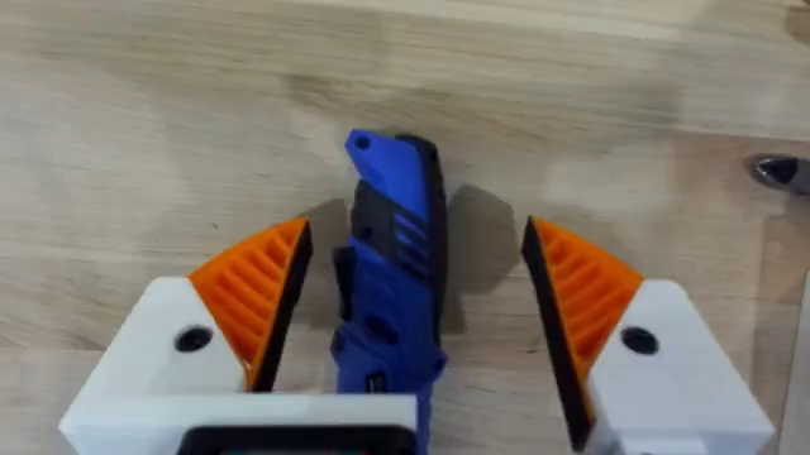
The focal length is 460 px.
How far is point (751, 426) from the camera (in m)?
0.10
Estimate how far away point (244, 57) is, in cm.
23.8
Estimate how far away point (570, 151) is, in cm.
25.3
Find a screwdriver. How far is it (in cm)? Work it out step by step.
Location: (394, 278)
Opposite edges: (340, 290), (445, 293)
Apparent span = √((445 - 340)² + (293 - 290)²) = 105 px
Actual span ≈ 4.9 cm
Distance = focal length × actual span / apparent span = 460 × 4.9 / 105 = 21.5 cm
